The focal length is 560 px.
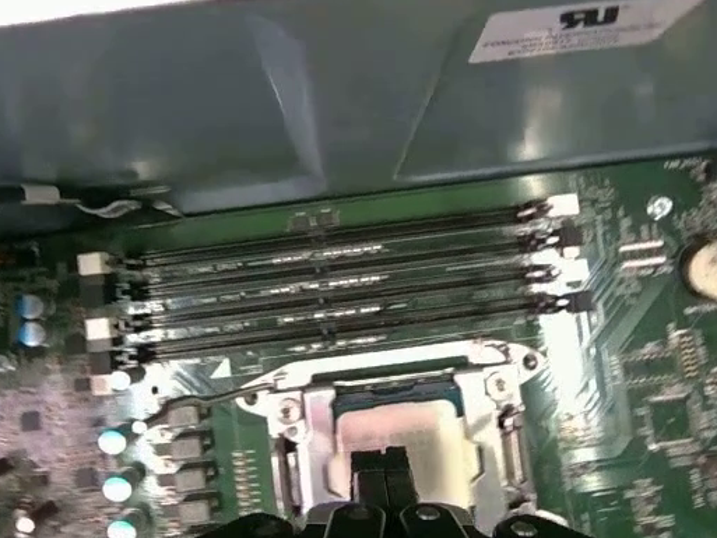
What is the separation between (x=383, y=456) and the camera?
0.150 metres

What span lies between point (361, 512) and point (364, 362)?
0.073 meters

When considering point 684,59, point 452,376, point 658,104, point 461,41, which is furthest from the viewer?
point 452,376

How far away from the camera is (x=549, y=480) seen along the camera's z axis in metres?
0.187

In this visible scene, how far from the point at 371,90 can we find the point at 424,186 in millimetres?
98

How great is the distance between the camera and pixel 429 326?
7.35 inches

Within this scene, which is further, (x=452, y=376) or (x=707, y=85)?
(x=452, y=376)

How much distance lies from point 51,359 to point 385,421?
0.373 feet

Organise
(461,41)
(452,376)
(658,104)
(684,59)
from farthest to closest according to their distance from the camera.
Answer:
(452,376) → (658,104) → (684,59) → (461,41)

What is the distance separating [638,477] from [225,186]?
0.165 meters

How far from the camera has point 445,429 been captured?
179 mm

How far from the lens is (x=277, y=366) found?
186 mm

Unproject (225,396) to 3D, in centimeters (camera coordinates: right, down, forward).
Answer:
(-4.4, 4.2, 18.5)

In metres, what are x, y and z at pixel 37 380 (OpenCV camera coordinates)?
(-0.108, 0.038, 0.184)

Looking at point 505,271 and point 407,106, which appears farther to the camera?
point 505,271

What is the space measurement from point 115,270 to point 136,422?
52 mm

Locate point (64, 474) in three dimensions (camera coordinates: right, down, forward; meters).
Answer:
(-0.098, 0.069, 0.183)

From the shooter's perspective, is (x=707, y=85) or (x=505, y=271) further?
(x=505, y=271)

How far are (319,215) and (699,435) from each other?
14.9cm

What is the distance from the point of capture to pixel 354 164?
14.6 centimetres

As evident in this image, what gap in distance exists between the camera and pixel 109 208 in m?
0.164

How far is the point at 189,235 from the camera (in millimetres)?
186

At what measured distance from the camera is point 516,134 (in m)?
0.138
